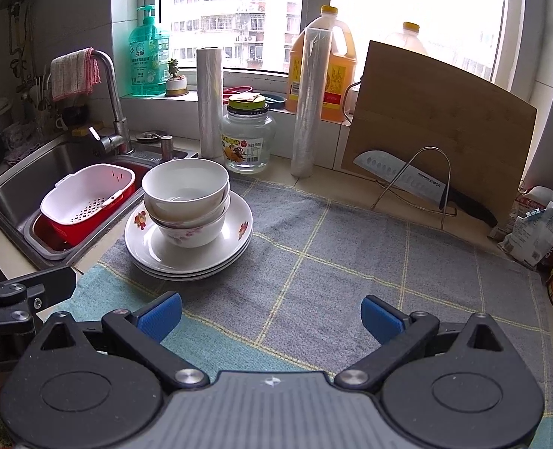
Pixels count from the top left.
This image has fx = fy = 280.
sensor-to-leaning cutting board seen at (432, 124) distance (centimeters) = 41
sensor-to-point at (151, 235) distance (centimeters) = 37
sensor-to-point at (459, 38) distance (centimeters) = 43
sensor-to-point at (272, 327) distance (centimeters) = 31
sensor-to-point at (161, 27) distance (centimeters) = 58
